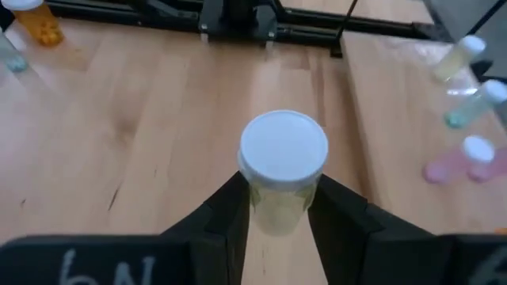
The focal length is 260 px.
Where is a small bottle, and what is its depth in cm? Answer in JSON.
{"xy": [474, 153], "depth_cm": 22.8}
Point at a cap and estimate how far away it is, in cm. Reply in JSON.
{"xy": [282, 153], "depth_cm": 7.4}
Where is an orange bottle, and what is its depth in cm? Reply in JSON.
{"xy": [36, 18], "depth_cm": 34.3}
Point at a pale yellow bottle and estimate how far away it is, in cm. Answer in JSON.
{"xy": [469, 47], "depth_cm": 31.4}
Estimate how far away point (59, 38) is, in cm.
37.8
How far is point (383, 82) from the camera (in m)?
0.351
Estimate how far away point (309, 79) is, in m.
0.400
